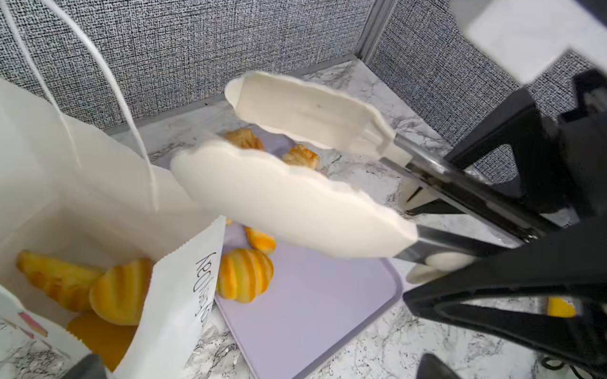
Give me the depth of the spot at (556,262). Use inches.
It's 4.6 inches away.

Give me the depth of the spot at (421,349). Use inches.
It's 19.3 inches away.

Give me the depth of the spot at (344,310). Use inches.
It's 18.9 inches away.

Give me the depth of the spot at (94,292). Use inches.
It's 12.1 inches away.

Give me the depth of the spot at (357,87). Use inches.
It's 31.2 inches away.

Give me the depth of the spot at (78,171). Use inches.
It's 10.2 inches away.

